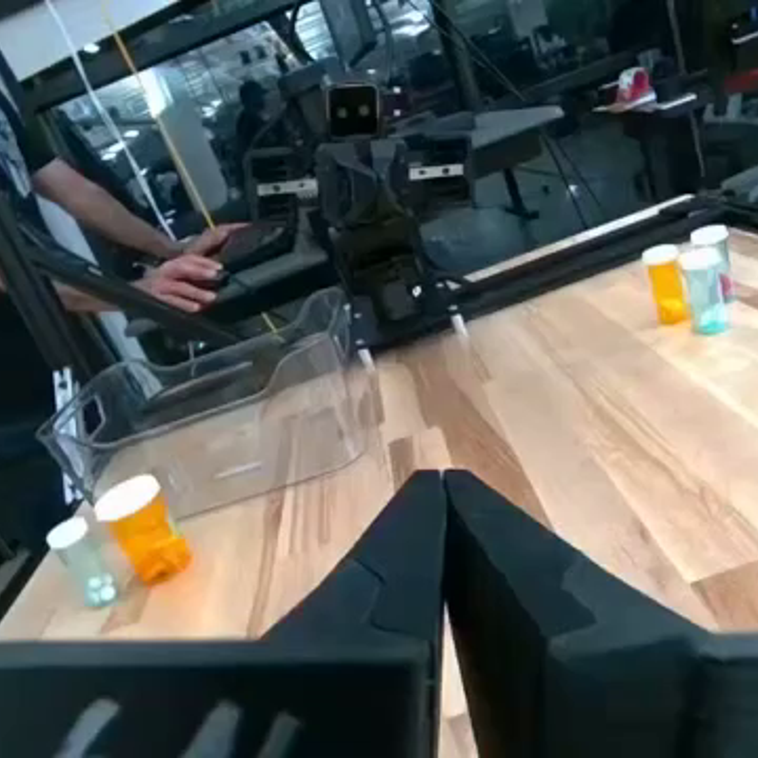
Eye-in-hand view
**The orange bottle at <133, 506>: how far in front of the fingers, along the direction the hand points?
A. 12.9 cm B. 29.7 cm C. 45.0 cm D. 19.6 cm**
B

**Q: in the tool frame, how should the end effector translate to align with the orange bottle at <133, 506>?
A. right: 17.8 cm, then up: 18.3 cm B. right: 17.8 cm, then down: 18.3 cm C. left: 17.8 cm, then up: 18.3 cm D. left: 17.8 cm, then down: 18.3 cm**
D

